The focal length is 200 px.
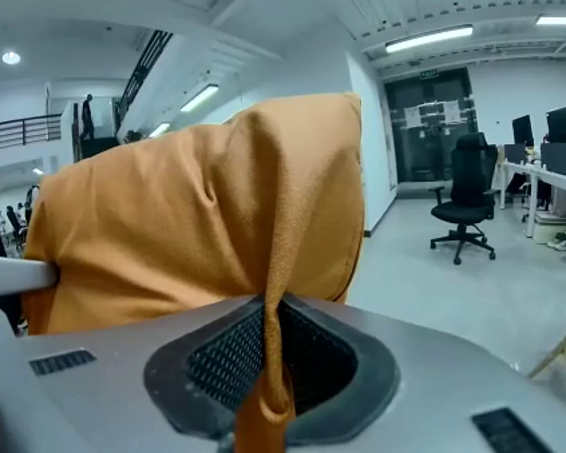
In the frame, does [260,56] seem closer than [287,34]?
No

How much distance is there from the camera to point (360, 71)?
222.3 centimetres

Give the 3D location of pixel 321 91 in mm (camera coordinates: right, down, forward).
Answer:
(505, -1679, 2168)

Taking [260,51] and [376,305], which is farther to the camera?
[260,51]

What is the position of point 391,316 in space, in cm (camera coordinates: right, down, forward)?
(71.5, 61.3, 123.9)

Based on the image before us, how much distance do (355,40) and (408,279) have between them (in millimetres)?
3214

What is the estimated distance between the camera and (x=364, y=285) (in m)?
1.622

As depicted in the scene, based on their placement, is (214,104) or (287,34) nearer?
(287,34)

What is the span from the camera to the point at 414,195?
3.796 meters

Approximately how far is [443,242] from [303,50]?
9.685ft

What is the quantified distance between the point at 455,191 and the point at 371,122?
1.471 meters

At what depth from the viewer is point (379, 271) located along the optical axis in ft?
5.740

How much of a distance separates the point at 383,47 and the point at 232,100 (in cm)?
280.0

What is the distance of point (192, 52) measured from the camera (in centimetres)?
187.0

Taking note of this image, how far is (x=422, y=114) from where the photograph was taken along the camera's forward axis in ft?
11.074

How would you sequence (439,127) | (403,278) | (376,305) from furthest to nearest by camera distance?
(439,127)
(403,278)
(376,305)

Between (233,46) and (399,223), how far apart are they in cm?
341.4

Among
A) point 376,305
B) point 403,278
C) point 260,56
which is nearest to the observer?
point 376,305

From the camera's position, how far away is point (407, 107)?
137.52 inches

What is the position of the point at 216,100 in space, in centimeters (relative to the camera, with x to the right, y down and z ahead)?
(-131.1, -242.2, 333.8)

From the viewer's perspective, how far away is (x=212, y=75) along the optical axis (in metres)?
2.740

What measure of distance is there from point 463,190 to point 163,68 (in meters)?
4.104

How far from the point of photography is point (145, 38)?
3707mm
